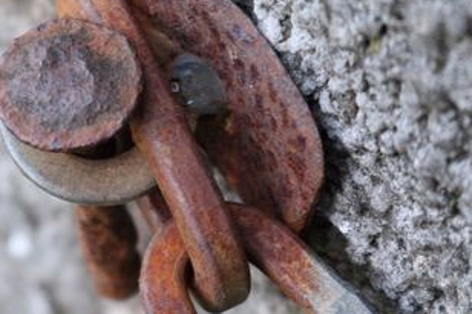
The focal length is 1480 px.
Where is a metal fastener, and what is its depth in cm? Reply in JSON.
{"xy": [68, 85], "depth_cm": 22.1}
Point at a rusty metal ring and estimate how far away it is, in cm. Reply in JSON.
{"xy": [83, 173], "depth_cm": 23.1}
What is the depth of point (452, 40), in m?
0.20
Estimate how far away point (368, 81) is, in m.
0.22
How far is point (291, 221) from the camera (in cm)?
23.4
